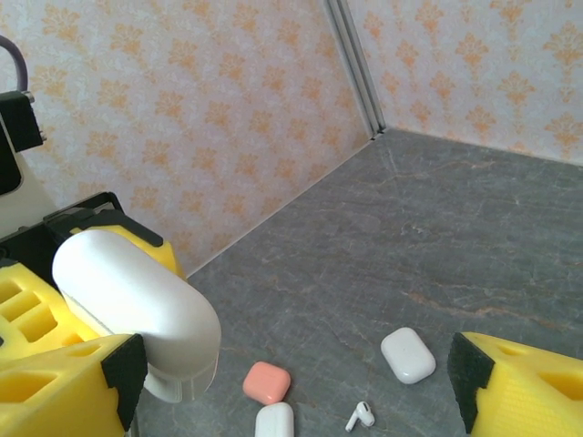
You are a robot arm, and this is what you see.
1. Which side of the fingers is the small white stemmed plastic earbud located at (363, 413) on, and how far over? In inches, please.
Close to 2.7in to the right.
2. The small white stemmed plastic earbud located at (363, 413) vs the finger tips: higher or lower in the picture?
The small white stemmed plastic earbud located at (363, 413) is lower in the picture.
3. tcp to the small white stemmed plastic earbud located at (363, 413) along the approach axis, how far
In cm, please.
16.7cm more.
